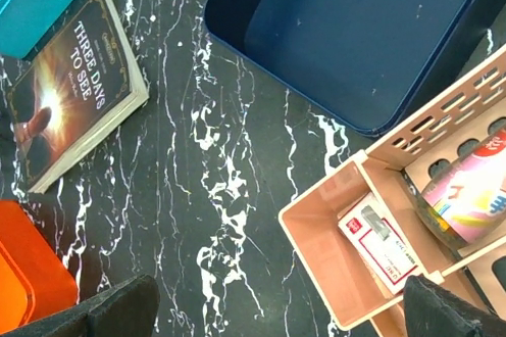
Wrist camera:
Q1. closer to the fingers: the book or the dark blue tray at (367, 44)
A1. The dark blue tray.

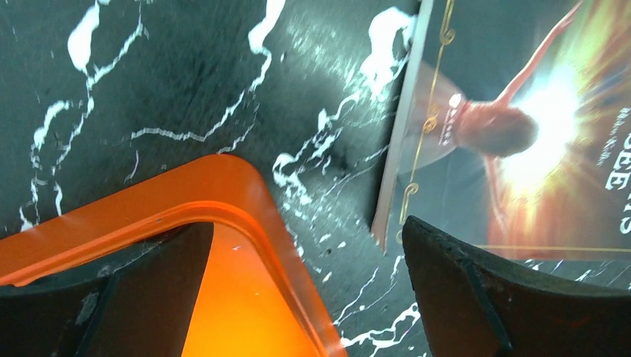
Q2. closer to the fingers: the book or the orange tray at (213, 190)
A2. The orange tray.

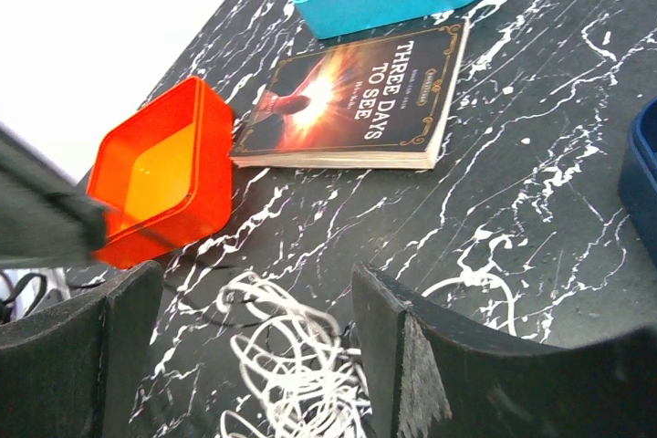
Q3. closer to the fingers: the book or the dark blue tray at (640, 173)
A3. The dark blue tray.

